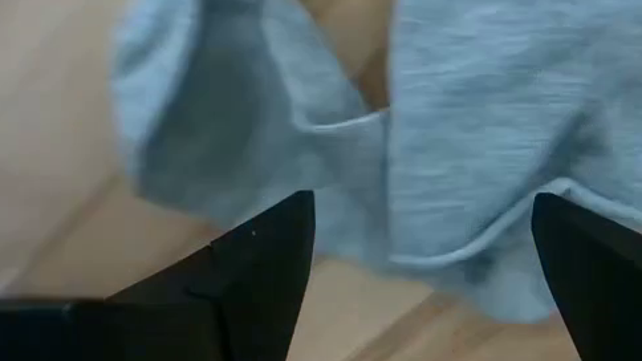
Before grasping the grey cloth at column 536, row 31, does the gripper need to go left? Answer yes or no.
No

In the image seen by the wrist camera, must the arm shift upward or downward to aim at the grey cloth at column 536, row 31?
Move the hand up.

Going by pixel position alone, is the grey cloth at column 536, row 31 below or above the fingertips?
The grey cloth at column 536, row 31 appears above the fingertips in the image.

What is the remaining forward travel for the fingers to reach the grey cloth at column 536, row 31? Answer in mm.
About 15 mm, forward only.

